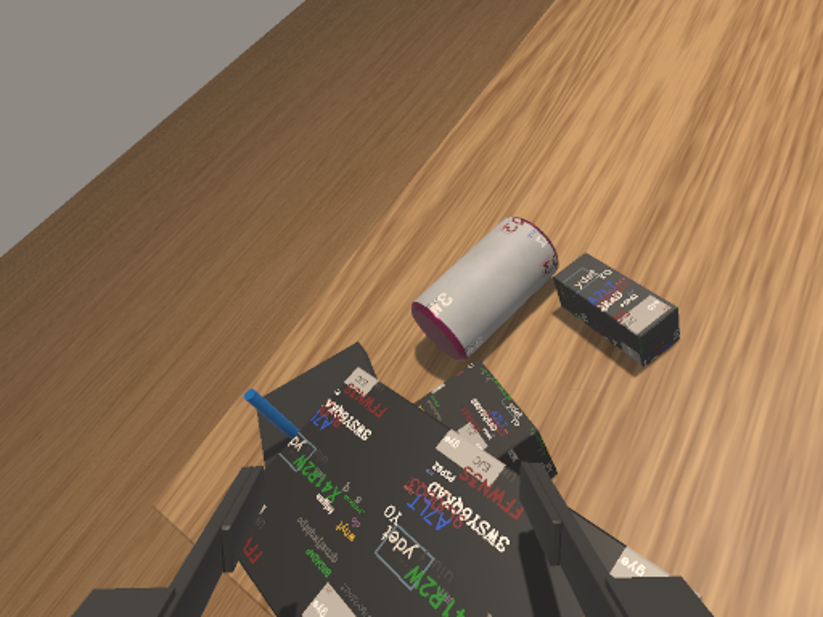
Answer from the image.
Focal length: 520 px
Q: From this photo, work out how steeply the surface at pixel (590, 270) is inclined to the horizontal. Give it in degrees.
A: 0°.
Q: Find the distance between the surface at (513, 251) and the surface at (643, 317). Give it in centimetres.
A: 11cm.
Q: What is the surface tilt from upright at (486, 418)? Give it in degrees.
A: 90°.
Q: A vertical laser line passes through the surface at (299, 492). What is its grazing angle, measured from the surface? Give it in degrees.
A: 90°.
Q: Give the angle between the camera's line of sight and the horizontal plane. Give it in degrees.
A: 42°.
